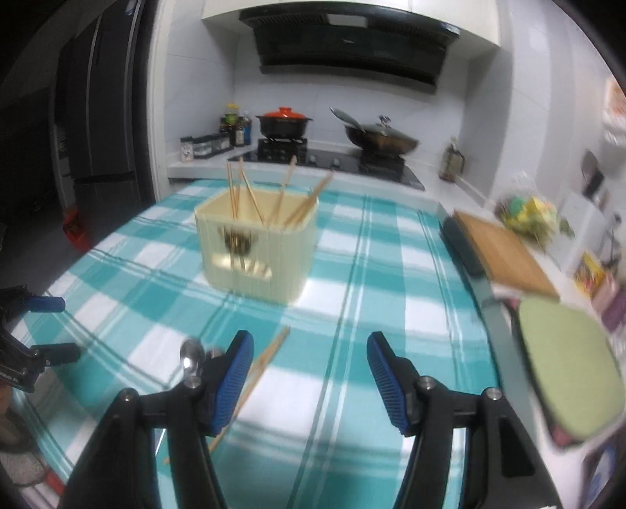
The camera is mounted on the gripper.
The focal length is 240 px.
1. depth of the spot at (489,233)
A rough figure will do.
46cm
2. Okay, the spot at (327,278) versus the spot at (276,89): which one's closer to the camera?
the spot at (327,278)
3. Which one is farther, camera-wise: the spot at (214,138) or the spot at (502,285)?
the spot at (214,138)
